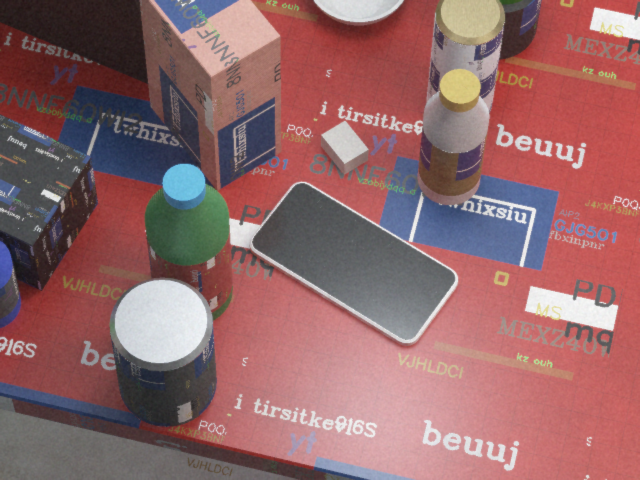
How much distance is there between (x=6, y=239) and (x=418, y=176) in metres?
0.331

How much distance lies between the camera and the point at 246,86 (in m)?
1.700

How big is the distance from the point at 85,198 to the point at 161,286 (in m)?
0.153

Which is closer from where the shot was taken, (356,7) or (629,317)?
(629,317)

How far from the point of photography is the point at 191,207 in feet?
5.308

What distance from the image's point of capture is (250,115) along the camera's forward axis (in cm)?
174.1

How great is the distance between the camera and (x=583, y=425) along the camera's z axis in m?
1.716

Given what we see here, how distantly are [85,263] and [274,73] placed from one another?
216mm

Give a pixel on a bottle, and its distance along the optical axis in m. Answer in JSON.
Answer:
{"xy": [453, 139], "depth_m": 1.716}

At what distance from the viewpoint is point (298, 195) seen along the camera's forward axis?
1796 millimetres

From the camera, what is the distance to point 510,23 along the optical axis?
181.4cm

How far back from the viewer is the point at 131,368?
1.629m

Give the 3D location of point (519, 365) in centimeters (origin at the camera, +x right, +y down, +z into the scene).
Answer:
(15.2, 9.6, 173.9)

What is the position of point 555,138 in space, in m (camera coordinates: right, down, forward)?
(0.189, -0.082, 1.833)

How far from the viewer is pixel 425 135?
173.7 centimetres

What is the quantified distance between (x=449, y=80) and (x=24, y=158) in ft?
1.076

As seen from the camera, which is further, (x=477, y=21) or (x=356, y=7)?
(x=356, y=7)

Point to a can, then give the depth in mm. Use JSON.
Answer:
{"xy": [467, 43], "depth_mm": 1719}

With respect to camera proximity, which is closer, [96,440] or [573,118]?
[573,118]
